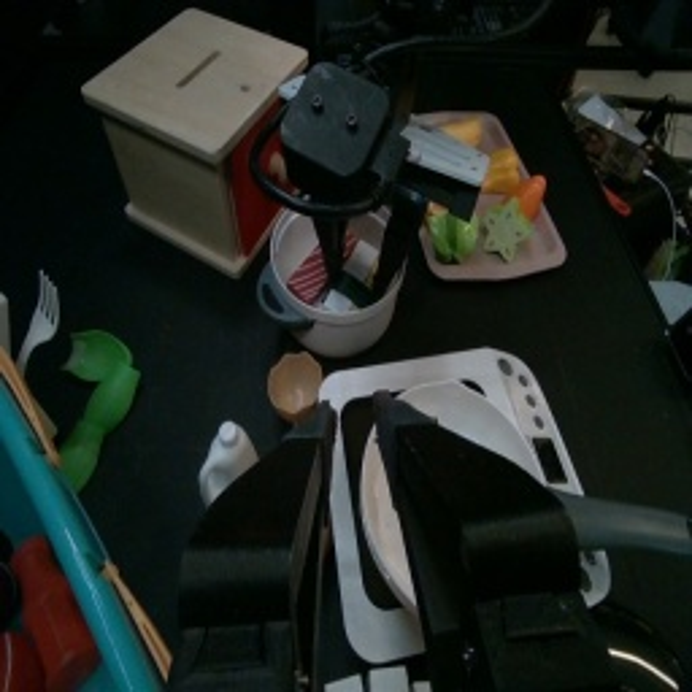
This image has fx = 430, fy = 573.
Pixel (52, 360) is how far from the camera?
Options: 0.173 m | 0.378 m
0.378 m
which one closer to camera, the white scale at (528, 404) or pixel (501, 433)?
Options: the white scale at (528, 404) | pixel (501, 433)
pixel (501, 433)
what depth is pixel (187, 163) at
Options: 3.890 m | 0.816 m | 0.374 m | 1.782 m
0.374 m
Could you estimate how far pixel (401, 352) is from the camera?
Options: 0.243 m | 0.391 m
0.391 m
Identify whichever of pixel (160, 523) and pixel (531, 374) lies farther from the camera.
Options: pixel (160, 523) | pixel (531, 374)
pixel (531, 374)
